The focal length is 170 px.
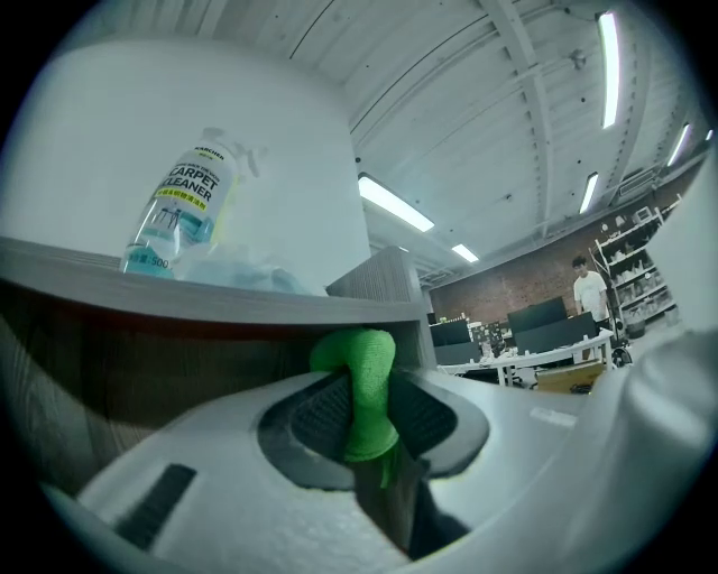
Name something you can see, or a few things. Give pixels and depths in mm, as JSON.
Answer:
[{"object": "bunched green cloth", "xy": [361, 387], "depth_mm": 87}]

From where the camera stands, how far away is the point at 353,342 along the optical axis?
0.10 meters

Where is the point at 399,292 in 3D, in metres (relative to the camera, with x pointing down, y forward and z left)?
(0.005, 0.121, -0.027)

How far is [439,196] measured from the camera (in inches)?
80.02

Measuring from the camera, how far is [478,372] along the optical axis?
5.667ft

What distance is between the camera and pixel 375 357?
0.303 feet

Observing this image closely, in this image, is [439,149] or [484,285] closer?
[439,149]

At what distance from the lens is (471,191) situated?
193.7 cm

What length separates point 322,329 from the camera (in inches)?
3.88

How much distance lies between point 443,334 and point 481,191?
2.08 m

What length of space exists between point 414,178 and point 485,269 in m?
3.64

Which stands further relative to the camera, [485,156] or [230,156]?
[485,156]

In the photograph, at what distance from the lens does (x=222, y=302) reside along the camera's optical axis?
1.72 inches

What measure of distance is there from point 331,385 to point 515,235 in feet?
15.70

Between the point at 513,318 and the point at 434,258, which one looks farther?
the point at 434,258

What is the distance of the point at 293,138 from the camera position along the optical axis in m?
0.28

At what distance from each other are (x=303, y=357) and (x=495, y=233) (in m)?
4.15

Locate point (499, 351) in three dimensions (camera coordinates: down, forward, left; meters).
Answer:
(0.787, 1.600, -1.614)
